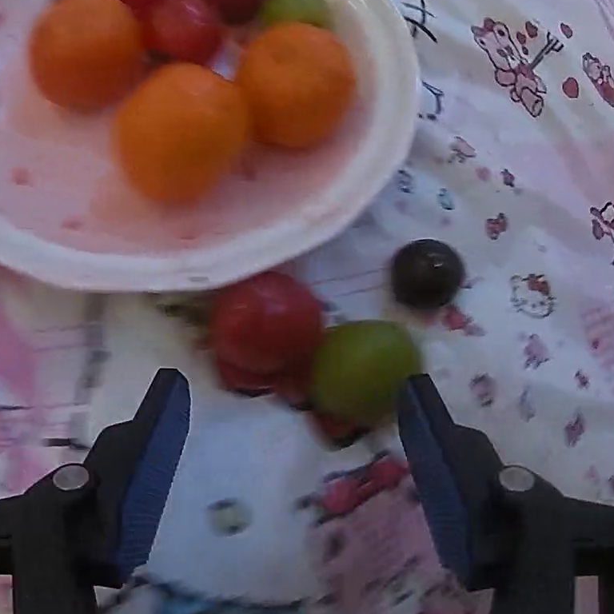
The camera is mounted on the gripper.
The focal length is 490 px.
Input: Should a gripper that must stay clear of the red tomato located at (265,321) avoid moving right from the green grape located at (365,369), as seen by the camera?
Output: no
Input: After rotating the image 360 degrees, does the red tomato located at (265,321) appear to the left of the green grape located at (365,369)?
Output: yes
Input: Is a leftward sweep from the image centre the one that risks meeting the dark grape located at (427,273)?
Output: no
